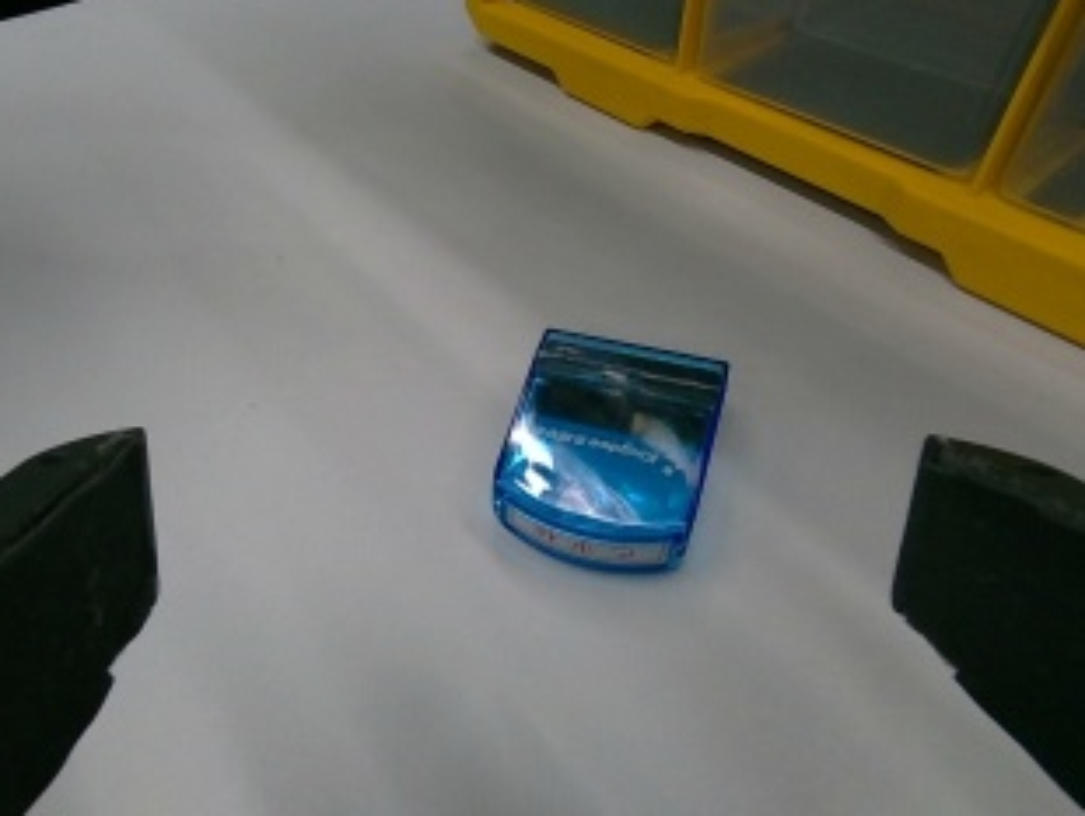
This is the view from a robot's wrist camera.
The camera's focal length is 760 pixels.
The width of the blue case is 47 millimeters.
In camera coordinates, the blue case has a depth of 180 millimeters.
